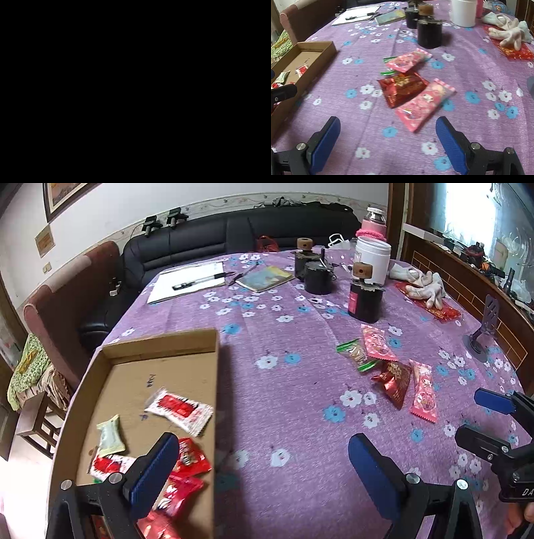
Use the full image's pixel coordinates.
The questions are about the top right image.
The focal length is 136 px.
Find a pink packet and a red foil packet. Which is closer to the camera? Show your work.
Pink packet: pixel (425, 104), depth ≈ 18.1 cm
Red foil packet: pixel (402, 86), depth ≈ 21.0 cm
Comparison: 18.1 < 21.0
Answer: pink packet
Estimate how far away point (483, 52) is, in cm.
22.6
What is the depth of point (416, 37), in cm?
33.3
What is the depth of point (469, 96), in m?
0.191
